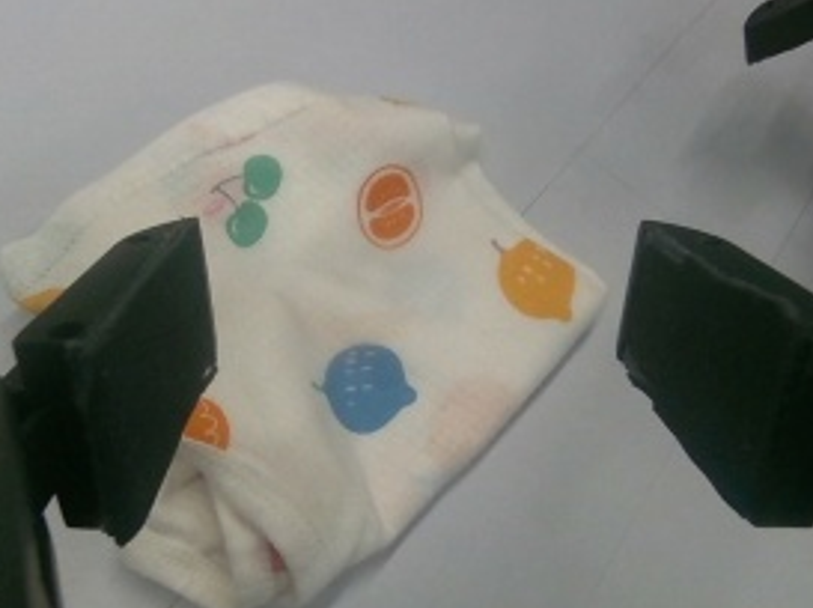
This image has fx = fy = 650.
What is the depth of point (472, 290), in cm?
21.6
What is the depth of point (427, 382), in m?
0.20
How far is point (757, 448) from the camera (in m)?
0.08
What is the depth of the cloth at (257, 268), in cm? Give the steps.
Real size ≈ 13.5 cm
Endpoints: (166, 136), (423, 508)
Size in pixels = √((423 - 166)² + (508 - 136)²) = 452 px
Distance from the camera = focal length · real size / size in pixels = 650 · 13.5 / 452 = 19.4 cm
